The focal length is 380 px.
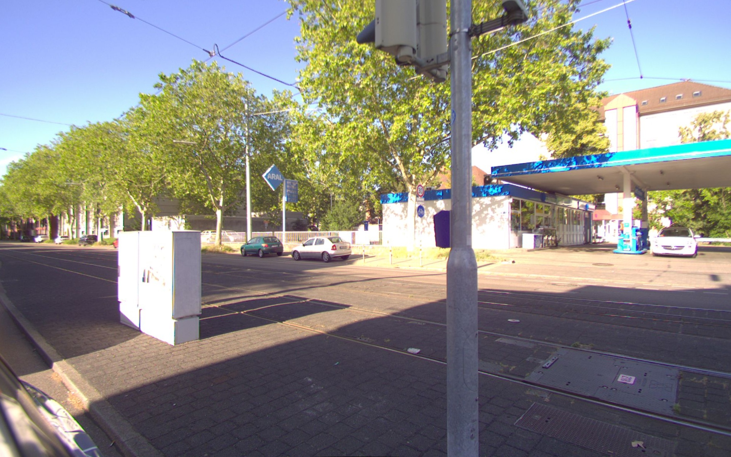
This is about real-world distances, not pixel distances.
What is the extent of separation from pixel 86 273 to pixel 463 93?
1656 centimetres

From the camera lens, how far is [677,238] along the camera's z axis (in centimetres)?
1875

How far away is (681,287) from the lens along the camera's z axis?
33.5 ft

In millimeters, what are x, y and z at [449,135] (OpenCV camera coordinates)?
(445, -444, 1890)

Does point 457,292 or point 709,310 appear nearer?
point 709,310

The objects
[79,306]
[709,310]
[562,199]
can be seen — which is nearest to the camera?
[709,310]

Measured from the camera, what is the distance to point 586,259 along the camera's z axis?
17530mm

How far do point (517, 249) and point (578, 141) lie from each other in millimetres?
35205

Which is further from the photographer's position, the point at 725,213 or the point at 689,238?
the point at 725,213

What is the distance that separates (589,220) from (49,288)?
150 feet

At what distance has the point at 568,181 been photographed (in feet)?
81.9

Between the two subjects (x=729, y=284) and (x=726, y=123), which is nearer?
(x=729, y=284)

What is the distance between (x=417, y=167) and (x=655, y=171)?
45.4 feet

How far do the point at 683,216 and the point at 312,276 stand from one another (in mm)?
43648

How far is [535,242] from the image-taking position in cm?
2342

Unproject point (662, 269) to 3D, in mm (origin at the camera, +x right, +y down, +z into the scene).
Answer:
(11094, 1523, 13927)

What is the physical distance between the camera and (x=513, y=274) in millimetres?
14549

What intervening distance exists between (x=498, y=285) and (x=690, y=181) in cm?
2448

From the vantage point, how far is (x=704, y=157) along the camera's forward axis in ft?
57.3

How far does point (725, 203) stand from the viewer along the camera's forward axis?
3602cm

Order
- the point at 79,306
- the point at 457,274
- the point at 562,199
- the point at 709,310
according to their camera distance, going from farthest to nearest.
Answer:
1. the point at 562,199
2. the point at 457,274
3. the point at 79,306
4. the point at 709,310

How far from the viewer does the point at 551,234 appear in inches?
1013

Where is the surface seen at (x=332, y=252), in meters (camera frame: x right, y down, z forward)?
(-1.53, 1.34, 20.98)
